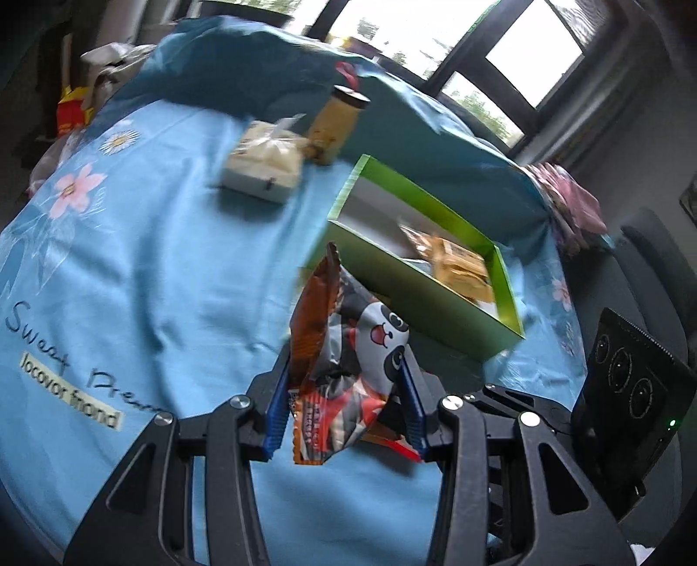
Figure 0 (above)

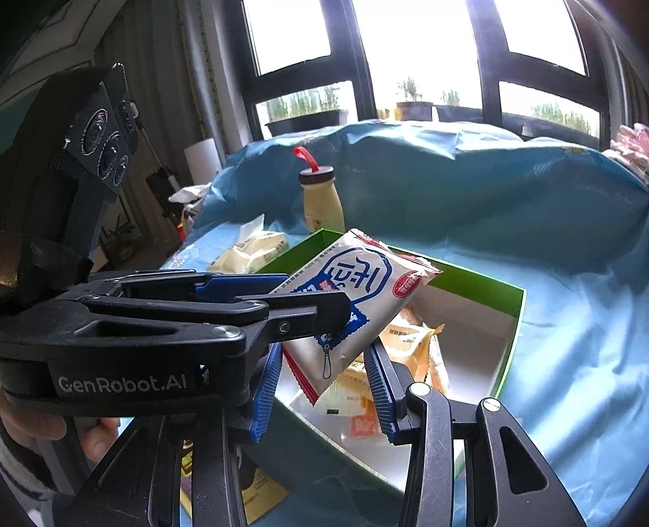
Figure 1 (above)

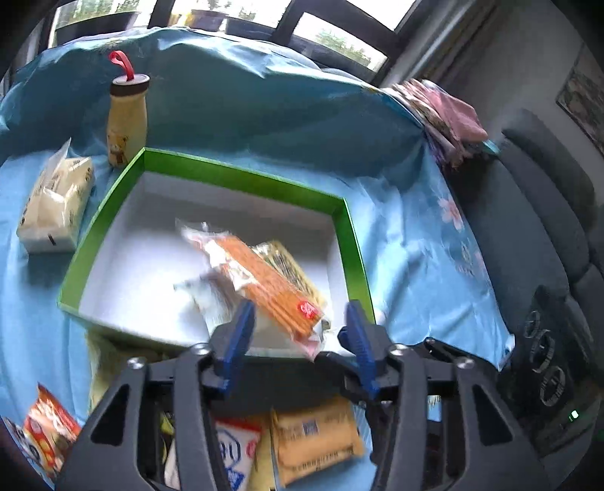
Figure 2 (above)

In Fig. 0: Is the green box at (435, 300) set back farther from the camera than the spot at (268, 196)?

no

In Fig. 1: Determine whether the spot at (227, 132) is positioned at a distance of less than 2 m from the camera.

yes

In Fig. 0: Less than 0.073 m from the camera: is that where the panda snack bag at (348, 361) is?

no

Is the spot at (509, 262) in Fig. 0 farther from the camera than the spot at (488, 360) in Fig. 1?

yes

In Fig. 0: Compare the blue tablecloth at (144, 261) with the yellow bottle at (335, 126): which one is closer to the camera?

the blue tablecloth

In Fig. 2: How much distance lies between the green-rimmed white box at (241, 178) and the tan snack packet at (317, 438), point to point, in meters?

0.285 m

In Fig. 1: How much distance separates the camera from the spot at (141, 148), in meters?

1.358 m

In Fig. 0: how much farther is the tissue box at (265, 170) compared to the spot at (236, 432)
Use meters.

0.209 m

